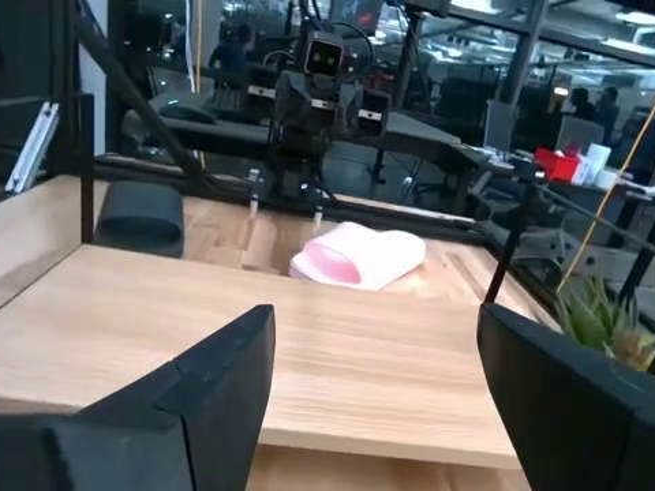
(1) Let me check the distance from the spot at [315, 228] to the spot at [613, 349]. Use mm.
Solution: 470 mm
(2) How far into the scene is the spot at [315, 228], counting from the camera (mm)?
Solution: 723 mm
(3) What's the camera's distance to the spot at [505, 115] (mm)?
Solution: 3449 mm
(4) What's the z-distance of the spot at [165, 235] from the camera (mm)?
Solution: 512 mm
